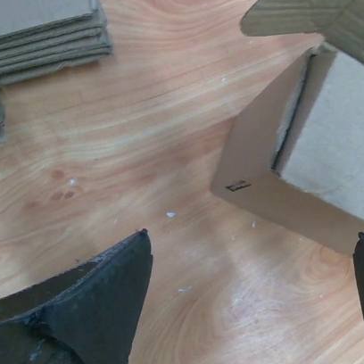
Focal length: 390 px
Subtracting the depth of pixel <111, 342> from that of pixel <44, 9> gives 65 mm.
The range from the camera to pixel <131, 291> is 127 mm.
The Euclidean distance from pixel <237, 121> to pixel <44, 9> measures 105 mm.
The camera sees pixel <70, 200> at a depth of 202 mm.
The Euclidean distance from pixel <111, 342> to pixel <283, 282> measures 128 mm.
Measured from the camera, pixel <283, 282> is 213 mm away.
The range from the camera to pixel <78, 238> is 199 mm.
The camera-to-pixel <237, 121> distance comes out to 221 mm.
